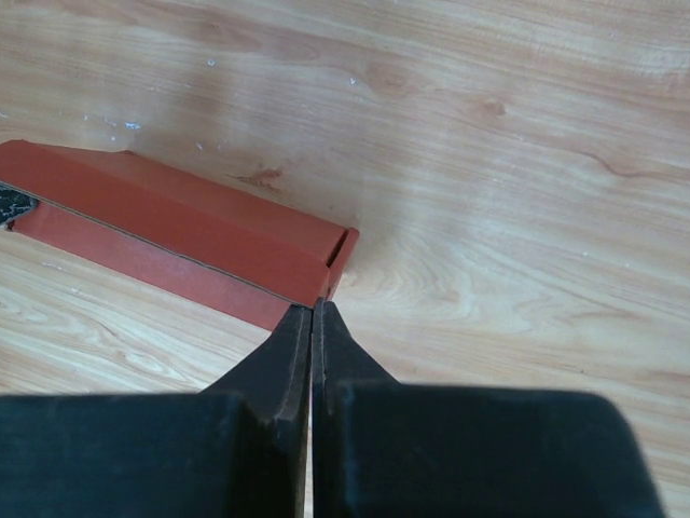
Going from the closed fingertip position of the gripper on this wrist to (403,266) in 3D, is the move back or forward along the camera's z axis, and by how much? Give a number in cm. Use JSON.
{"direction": "forward", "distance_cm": 8.5}

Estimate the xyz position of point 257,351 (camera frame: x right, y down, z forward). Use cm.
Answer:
(-1.9, 2.0, 10.0)

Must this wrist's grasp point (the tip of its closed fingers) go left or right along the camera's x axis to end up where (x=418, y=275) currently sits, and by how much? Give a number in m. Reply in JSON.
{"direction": "right", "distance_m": 0.054}

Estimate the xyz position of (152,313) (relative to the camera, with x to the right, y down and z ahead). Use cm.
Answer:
(-11.2, 3.2, 26.1)

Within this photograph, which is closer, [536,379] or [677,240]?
[677,240]

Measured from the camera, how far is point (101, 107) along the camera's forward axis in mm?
229

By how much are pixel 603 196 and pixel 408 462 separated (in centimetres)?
21.6

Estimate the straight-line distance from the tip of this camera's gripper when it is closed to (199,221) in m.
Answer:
0.043

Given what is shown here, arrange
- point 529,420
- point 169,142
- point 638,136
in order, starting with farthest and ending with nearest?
point 169,142
point 638,136
point 529,420

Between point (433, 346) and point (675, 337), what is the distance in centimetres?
11.0

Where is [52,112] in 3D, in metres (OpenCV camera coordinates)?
(-0.156, -0.078, 0.233)

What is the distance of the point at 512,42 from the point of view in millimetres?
199

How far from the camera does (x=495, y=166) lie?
21.4cm

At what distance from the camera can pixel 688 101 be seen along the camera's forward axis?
19.8 cm

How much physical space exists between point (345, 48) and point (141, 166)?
0.109m

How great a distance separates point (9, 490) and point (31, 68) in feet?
0.885

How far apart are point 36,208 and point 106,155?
5.2 centimetres

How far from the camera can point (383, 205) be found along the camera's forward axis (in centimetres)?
22.6

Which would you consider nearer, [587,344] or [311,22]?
[311,22]

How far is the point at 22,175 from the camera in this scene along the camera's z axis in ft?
0.469

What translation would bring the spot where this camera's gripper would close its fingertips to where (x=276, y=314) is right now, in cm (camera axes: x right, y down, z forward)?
(-0.7, 0.2, 1.3)

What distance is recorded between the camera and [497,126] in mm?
209

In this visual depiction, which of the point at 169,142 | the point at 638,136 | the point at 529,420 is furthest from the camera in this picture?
the point at 169,142

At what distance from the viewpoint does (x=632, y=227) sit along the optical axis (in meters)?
0.215

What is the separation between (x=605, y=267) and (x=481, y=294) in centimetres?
5.6

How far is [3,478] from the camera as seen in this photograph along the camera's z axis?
2.9cm

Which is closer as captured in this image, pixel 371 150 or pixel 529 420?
pixel 529 420
